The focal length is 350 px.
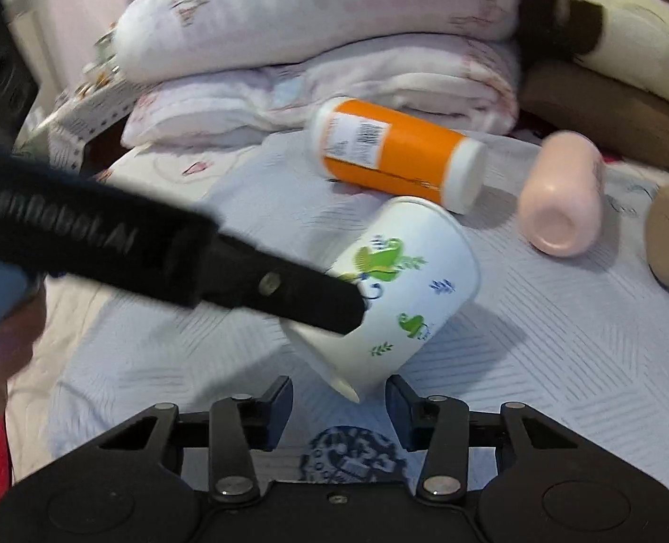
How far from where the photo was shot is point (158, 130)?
501mm

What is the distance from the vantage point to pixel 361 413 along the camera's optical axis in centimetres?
15.8

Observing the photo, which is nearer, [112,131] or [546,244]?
[546,244]

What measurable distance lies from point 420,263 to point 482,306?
0.294ft

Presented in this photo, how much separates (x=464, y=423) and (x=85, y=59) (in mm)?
2359

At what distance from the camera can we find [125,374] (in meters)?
0.20

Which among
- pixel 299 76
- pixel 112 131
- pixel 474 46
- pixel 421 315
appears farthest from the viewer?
pixel 112 131

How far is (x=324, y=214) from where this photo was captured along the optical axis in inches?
10.80

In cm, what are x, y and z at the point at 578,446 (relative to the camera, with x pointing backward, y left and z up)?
(-5.9, -5.6, -3.9)

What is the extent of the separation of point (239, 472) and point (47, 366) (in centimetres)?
31.3

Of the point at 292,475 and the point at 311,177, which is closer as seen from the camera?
the point at 292,475

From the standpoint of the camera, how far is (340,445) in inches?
5.85

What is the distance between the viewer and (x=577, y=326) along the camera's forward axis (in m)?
0.17

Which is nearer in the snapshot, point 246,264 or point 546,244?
point 246,264

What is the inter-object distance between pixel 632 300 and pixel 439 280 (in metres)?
0.16

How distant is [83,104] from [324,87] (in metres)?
0.96

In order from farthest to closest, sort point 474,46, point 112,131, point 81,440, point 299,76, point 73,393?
1. point 112,131
2. point 299,76
3. point 474,46
4. point 73,393
5. point 81,440

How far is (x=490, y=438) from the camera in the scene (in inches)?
3.15

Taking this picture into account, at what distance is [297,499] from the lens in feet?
0.17

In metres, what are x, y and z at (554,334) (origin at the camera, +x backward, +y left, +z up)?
(-0.166, -0.123, -0.032)

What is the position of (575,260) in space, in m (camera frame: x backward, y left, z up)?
(-0.199, -0.163, 0.011)

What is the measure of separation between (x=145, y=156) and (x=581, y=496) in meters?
0.70

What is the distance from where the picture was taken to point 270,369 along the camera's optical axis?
18.7 centimetres
